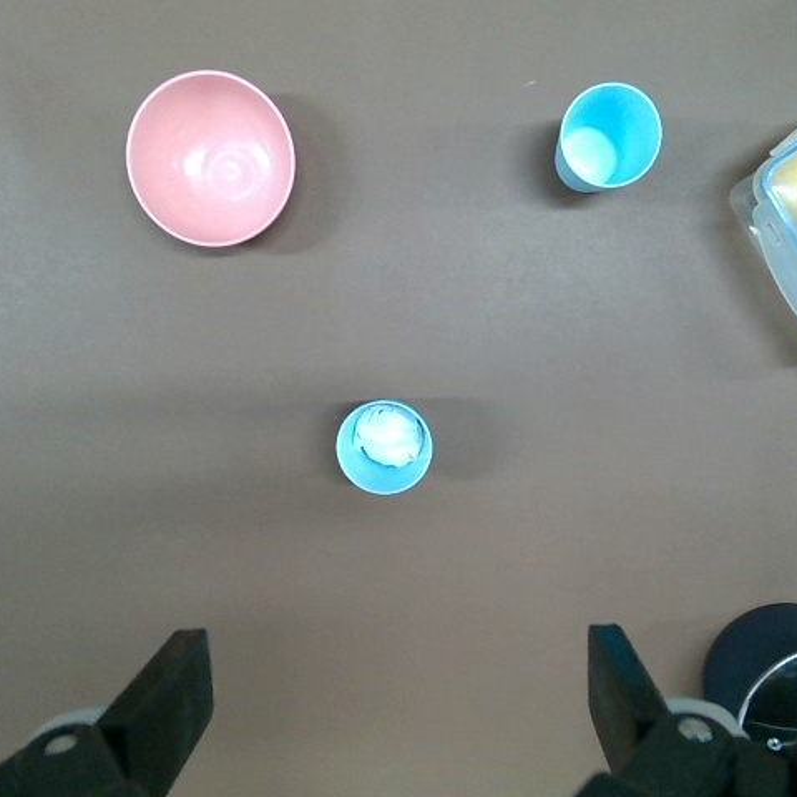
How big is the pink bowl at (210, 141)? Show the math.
Physical size ≈ 13.4 cm
Opposite edges: (148, 97), (271, 220)
Size in the image = sqrt((271 - 148)^2 + (220 - 97)^2) = 174 px
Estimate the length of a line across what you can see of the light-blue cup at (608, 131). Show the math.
Physical size ≈ 8.5 cm
Opposite edges: (608, 83), (608, 188)
Size in the image = 188 - 83 = 105 px
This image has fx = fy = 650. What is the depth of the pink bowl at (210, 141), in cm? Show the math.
Depth = focal length * physical size / size in the image = 650 * 13.4 / 174 = 50.1 cm
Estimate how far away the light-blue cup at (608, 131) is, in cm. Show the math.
Depth = focal length * physical size / size in the image = 650 * 8.5 / 105 = 52.6 cm
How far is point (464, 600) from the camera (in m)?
0.617
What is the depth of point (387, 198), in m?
0.562
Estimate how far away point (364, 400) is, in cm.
58.8
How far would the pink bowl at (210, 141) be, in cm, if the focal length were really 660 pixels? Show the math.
Depth = focal length * physical size / size in the image = 660 * 13.4 / 174 = 50.8 cm
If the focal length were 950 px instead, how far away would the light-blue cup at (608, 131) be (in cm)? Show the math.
Depth = focal length * physical size / size in the image = 950 * 8.5 / 105 = 76.9 cm
